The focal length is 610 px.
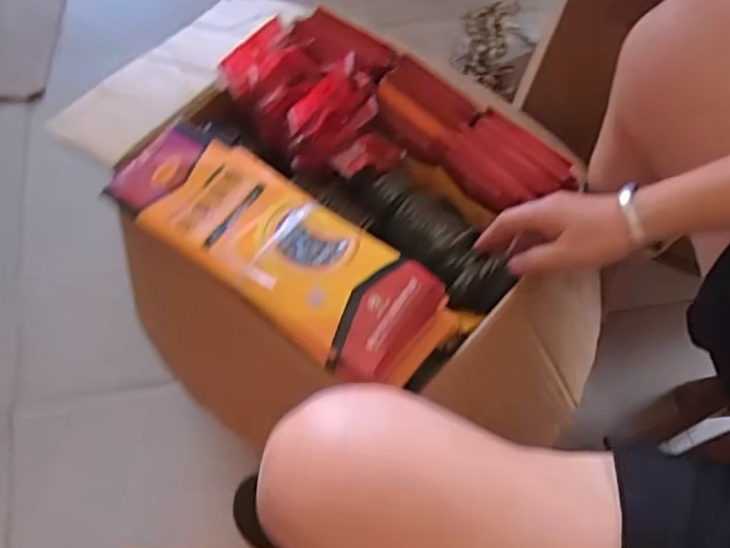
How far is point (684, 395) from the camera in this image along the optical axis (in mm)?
806

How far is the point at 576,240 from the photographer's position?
0.484 meters

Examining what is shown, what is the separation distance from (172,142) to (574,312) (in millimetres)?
417

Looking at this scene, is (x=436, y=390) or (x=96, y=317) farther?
(x=96, y=317)

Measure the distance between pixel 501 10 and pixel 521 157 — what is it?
61.3 cm

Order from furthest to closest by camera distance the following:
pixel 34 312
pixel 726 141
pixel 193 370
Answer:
pixel 34 312 > pixel 193 370 > pixel 726 141

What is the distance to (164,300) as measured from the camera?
60.0 centimetres

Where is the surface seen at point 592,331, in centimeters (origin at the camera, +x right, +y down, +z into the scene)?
(22.4, 5.6, 60.4)

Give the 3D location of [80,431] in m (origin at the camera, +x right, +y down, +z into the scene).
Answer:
(-0.368, 0.204, 0.796)

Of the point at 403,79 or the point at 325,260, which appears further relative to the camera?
the point at 403,79

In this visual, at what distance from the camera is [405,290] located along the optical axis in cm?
52.5

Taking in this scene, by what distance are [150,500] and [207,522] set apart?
3.13 inches

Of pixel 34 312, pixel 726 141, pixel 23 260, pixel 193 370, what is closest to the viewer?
pixel 726 141

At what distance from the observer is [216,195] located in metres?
0.560

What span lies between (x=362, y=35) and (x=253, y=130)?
15.9cm

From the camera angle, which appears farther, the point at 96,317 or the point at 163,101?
the point at 96,317

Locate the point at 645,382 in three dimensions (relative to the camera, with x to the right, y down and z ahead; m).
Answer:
(0.395, 0.153, 0.865)

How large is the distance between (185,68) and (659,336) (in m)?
0.720

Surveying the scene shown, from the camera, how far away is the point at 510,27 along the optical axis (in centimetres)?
109.7

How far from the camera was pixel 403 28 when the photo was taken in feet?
3.655

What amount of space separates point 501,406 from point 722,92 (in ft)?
1.098

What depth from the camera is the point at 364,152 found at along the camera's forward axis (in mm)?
627

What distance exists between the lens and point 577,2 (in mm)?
664
